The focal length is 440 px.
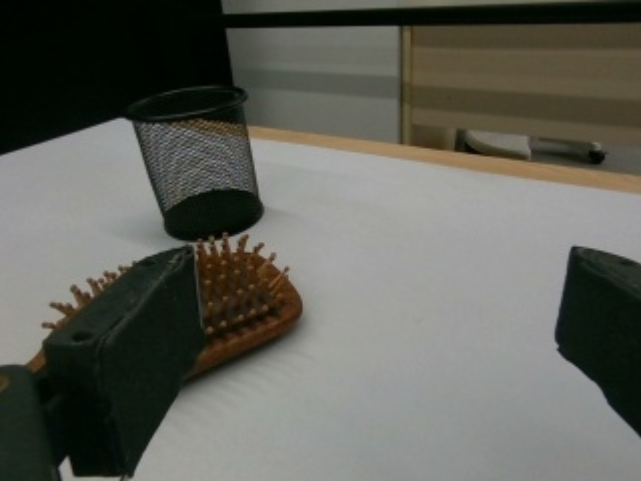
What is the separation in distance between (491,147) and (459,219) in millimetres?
1728

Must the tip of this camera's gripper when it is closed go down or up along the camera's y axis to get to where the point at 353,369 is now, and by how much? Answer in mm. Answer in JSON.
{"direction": "down", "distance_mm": 58}

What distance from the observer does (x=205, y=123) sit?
30.6 centimetres

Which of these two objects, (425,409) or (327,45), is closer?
(425,409)

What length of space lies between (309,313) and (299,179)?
20.4 cm

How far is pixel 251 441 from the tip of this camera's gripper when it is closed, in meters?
0.119

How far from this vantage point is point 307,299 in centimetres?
26.9

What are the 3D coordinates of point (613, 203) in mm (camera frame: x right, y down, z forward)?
(236, -30, 338)

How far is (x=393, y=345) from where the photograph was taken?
22.9 centimetres

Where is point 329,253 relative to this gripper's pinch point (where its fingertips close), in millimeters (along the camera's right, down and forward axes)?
(-7, 3, 201)

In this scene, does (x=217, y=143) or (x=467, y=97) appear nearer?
(x=217, y=143)

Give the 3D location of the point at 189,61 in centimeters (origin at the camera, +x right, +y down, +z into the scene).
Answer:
(-41.7, -57.2, 140.3)

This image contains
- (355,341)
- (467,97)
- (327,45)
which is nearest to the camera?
(355,341)

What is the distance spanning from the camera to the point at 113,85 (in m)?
1.218

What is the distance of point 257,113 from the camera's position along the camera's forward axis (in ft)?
6.237

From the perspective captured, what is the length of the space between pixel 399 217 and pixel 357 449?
0.205 meters

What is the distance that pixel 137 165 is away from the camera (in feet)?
1.664

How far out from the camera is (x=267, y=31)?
166.0 cm

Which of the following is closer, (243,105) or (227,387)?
(227,387)

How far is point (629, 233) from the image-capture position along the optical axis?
29.8cm

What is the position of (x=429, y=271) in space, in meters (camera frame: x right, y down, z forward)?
(0.072, 0.020, 0.283)

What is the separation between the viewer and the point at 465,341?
0.226m

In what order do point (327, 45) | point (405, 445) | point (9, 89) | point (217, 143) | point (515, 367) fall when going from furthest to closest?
point (327, 45), point (9, 89), point (217, 143), point (515, 367), point (405, 445)

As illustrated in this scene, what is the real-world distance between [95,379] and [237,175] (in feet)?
0.930

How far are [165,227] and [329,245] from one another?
5.42 inches

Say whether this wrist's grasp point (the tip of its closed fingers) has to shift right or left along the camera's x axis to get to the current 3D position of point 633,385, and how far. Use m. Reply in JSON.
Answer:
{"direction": "right", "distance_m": 0.043}

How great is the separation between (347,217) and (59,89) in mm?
1065
